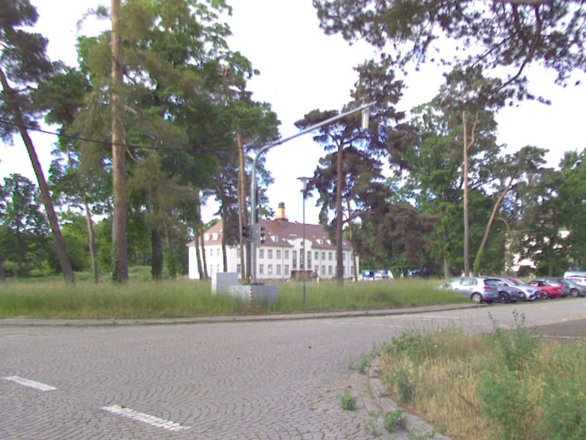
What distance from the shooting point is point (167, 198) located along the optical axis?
2315 centimetres

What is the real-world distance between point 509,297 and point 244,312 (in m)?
17.5

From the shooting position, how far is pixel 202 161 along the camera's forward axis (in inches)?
1401

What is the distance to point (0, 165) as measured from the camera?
57058mm

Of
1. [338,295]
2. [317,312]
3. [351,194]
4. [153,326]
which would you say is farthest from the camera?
[351,194]

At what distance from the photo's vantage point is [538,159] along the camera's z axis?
75105 millimetres

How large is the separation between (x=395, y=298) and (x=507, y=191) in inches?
2261

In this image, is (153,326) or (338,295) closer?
(153,326)

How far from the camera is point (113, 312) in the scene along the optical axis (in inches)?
825

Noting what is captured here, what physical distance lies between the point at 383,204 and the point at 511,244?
4777 centimetres

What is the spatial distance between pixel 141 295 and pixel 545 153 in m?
67.5

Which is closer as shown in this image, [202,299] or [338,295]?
[202,299]

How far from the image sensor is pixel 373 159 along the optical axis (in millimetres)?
39767

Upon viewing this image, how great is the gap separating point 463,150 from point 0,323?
46644mm

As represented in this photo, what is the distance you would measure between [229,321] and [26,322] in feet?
22.9

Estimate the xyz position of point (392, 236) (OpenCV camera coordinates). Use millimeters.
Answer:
(5914, 921, 32903)

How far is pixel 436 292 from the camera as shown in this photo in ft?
93.4

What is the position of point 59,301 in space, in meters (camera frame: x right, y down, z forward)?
(-8.55, 2.94, 21.43)

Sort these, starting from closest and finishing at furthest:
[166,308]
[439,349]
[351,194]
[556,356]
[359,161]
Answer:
1. [556,356]
2. [439,349]
3. [166,308]
4. [351,194]
5. [359,161]

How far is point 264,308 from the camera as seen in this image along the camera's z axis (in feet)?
72.5

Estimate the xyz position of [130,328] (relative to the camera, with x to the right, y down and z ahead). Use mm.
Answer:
(-5239, 3459, 18728)

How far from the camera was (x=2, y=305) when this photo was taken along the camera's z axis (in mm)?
21515
